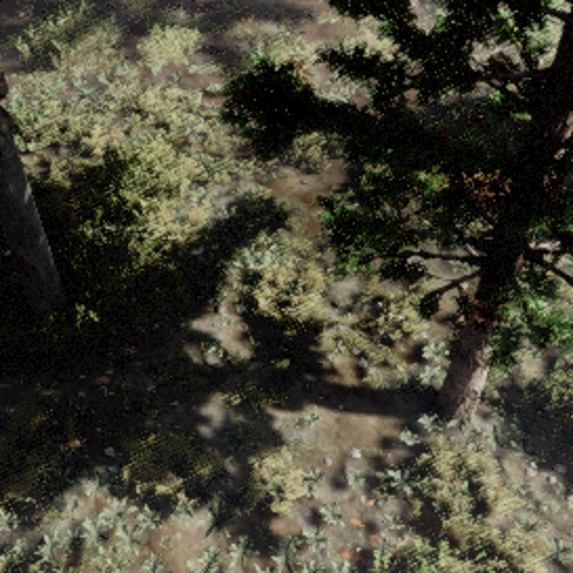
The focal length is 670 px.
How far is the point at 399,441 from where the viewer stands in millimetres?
7688

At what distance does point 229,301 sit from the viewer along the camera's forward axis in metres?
8.58

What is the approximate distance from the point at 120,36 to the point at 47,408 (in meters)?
8.54

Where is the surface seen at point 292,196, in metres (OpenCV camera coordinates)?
(0.04, -1.39, 10.24)

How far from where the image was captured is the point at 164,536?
21.0 ft

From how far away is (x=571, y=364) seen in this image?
8.62 m

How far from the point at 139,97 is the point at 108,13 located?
2.87 meters

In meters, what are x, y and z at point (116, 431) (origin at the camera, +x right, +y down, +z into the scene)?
(-1.85, 1.54, 7.12)

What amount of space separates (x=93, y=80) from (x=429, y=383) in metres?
8.01

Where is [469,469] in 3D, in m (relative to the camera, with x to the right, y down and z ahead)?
(1.78, 1.83, 7.39)

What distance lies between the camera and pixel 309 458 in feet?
24.1

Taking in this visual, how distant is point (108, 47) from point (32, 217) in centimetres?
710

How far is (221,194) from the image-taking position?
998 centimetres

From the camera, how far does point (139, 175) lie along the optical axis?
952cm

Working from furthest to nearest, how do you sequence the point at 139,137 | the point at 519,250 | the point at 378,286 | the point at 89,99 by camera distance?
the point at 89,99 > the point at 139,137 > the point at 378,286 > the point at 519,250

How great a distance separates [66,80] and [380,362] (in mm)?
7734

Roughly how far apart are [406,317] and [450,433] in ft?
5.26

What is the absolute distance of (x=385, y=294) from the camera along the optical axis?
8.91m

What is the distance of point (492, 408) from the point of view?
26.6 ft

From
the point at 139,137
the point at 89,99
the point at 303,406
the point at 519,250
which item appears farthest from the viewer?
the point at 89,99

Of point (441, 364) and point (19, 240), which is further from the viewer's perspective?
point (441, 364)

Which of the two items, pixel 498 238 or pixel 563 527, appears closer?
pixel 498 238

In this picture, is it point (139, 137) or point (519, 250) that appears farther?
point (139, 137)
